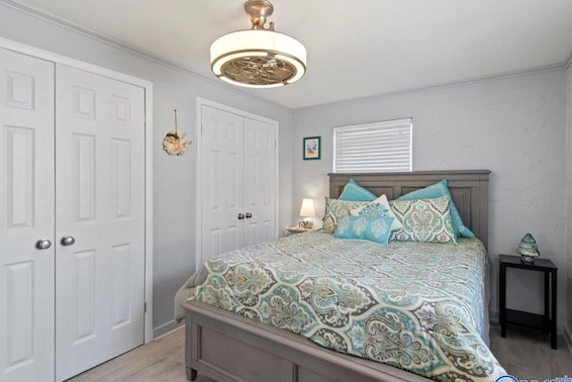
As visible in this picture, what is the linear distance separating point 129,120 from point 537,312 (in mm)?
3986

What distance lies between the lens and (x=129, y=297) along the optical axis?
239 cm

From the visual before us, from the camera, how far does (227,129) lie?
3.31m

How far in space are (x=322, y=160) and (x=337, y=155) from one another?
0.21 meters

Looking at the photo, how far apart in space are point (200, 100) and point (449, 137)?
2627 mm

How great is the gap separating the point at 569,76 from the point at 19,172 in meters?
4.26

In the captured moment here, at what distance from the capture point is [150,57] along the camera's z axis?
2534 millimetres

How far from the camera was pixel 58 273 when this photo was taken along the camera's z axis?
77.4 inches

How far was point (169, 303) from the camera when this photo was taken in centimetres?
271

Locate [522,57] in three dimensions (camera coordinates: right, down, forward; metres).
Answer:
(1.98, -1.12, 2.70)

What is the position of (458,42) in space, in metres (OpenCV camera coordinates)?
(1.29, -1.12, 2.41)

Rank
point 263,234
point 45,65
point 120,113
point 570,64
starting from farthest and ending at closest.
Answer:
point 263,234
point 570,64
point 120,113
point 45,65

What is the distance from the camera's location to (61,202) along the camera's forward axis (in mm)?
1983

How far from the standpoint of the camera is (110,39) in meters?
2.26

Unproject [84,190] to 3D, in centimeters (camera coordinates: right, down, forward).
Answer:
(-141, 0, 211)

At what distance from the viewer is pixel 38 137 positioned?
1878mm

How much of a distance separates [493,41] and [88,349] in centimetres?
372

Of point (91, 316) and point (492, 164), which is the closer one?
point (91, 316)

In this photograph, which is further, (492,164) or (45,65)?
(492,164)

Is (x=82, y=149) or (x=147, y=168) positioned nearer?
(x=82, y=149)

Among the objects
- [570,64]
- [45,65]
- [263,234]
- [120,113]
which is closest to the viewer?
[45,65]

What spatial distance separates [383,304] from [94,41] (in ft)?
8.32

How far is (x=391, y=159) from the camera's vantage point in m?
3.72
